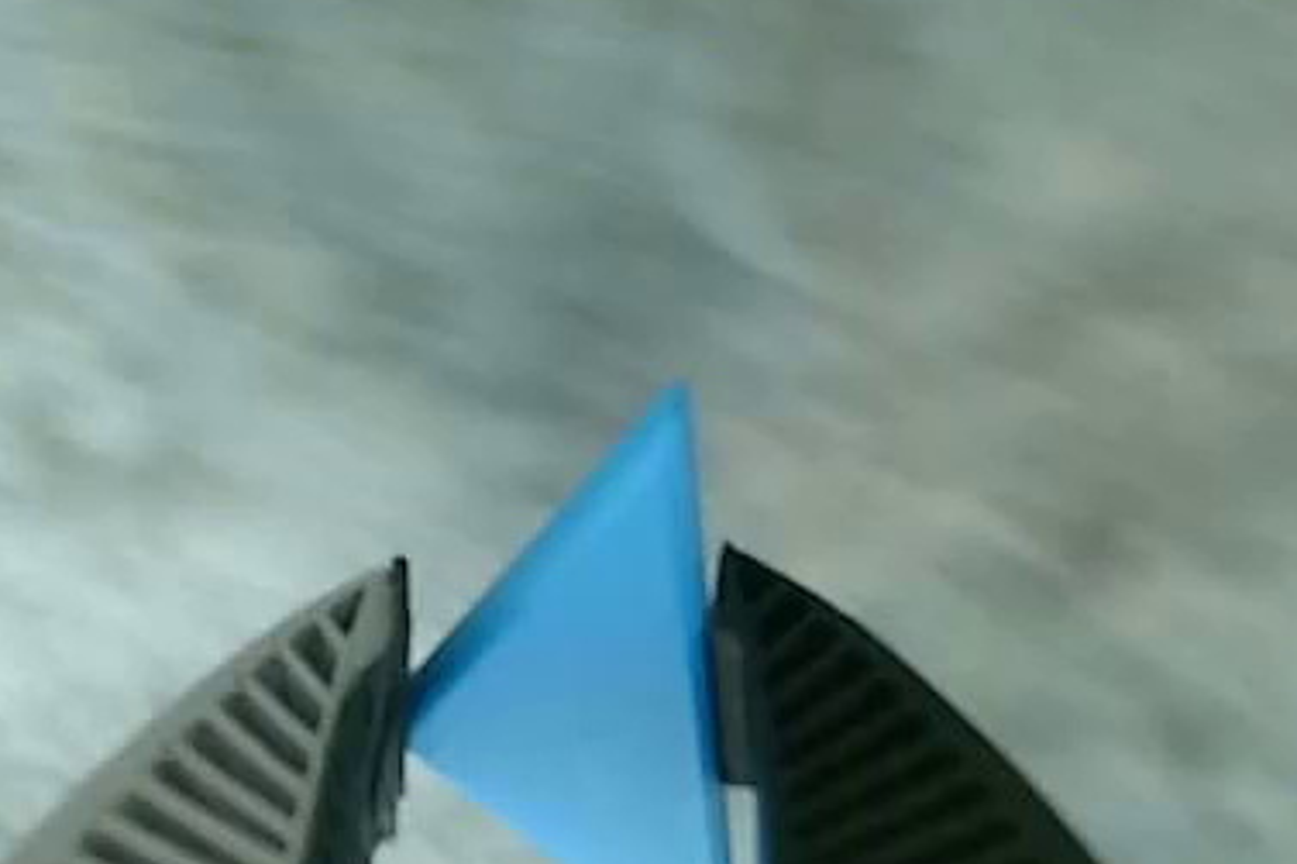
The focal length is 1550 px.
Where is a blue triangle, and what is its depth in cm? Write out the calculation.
Pixel: (562, 710)
Endpoints: (417, 707), (705, 682)
Size in the image = sqrt((705 - 417)**2 + (707 - 682)**2) = 289 px
Physical size ~ 2.2 cm
Distance from the camera = focal length * physical size / size in the image = 1550 * 2.2 / 289 = 11.8 cm
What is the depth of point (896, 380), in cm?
13.9
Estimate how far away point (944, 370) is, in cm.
13.9
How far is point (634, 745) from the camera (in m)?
0.12
